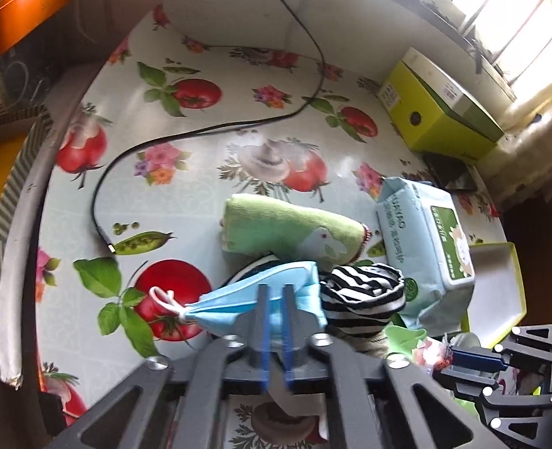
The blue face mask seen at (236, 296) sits 14 cm from the camera.
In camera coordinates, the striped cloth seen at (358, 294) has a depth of 14 cm.
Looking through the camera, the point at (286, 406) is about 15 cm away.
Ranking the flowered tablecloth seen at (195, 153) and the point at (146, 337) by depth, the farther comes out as the flowered tablecloth seen at (195, 153).
